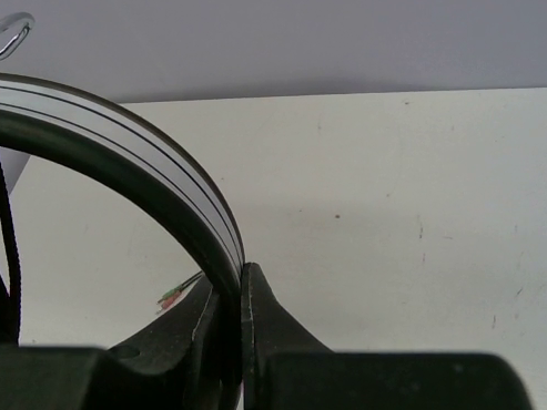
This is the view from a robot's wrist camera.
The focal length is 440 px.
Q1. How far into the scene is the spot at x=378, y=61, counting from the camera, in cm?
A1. Estimated at 64.3 cm.

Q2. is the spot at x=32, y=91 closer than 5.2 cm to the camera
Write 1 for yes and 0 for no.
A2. 0

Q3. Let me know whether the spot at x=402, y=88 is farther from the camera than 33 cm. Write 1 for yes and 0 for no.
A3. 1

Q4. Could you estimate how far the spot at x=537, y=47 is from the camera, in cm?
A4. The camera is 55.7 cm from the spot at x=537, y=47.

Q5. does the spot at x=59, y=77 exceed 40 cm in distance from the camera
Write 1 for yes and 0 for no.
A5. 1

